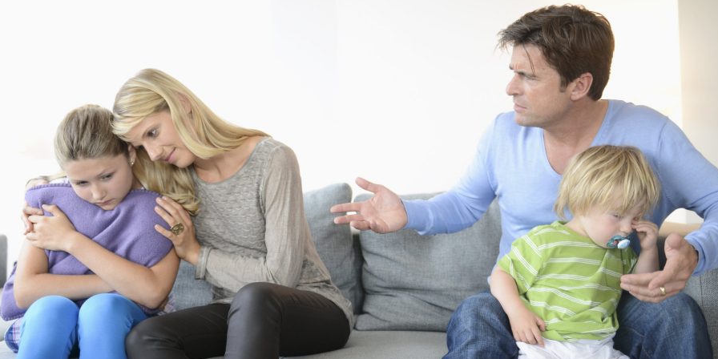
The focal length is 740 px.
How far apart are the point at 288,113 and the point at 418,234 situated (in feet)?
3.99

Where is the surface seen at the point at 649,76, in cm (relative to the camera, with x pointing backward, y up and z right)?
(-299, 41, 117)

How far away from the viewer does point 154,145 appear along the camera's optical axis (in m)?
1.78

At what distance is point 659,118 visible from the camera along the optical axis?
5.66 ft

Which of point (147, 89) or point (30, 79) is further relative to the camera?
point (30, 79)

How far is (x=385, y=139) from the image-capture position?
3.12 metres

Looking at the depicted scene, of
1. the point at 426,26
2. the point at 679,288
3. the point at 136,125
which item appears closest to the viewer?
the point at 679,288

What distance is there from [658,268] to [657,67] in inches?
64.4

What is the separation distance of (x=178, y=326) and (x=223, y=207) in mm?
387

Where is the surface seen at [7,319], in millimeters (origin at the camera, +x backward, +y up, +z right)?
(-1804, -346, -869)

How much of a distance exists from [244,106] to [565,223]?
1924 millimetres

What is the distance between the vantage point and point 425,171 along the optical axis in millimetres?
3094

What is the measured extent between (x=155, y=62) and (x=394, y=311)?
72.8 inches

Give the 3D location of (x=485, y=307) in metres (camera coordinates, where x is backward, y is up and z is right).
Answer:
(-1.56, -0.27, 0.27)

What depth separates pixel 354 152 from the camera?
10.3 ft

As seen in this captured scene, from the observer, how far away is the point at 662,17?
2979 mm

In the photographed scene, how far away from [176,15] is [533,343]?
8.01 ft

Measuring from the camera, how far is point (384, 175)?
3.12 metres

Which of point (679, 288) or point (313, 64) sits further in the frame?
point (313, 64)

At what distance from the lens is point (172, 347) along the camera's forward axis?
1.54 metres

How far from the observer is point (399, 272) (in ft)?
7.13

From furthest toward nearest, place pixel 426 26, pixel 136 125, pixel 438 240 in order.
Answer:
1. pixel 426 26
2. pixel 438 240
3. pixel 136 125

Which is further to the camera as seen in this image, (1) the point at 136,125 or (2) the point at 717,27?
(2) the point at 717,27
